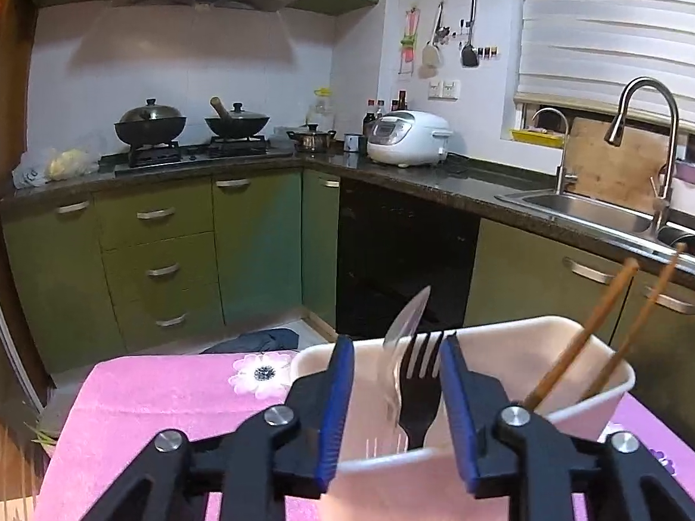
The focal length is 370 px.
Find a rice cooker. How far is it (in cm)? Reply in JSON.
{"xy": [404, 139], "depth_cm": 127.0}
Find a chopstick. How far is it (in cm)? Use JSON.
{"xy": [613, 362], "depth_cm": 14.3}
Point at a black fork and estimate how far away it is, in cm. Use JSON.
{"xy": [417, 373], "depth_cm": 12.5}
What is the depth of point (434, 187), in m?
1.000
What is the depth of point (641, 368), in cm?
63.9
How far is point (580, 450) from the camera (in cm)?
6.7
